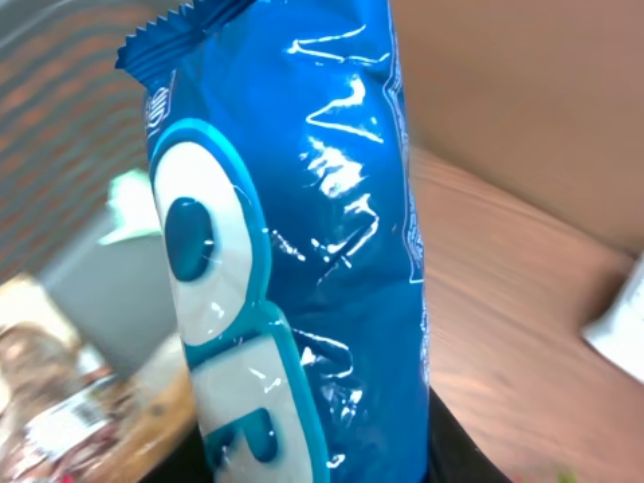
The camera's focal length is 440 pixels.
Between point column 36, row 275 and point column 242, row 176, the greater distance from the camera belongs to point column 36, row 275.
The actual distance between point column 36, row 275 and point column 611, row 407 is close to 65.8 cm.
Looking through the camera, point column 570, row 387 is about 51.5 cm away.
Between point column 537, row 86 and point column 369, row 38, the one that lies farther from the camera is point column 537, row 86.
Point column 556, row 31 appears at a camera distance of 41.0 cm.
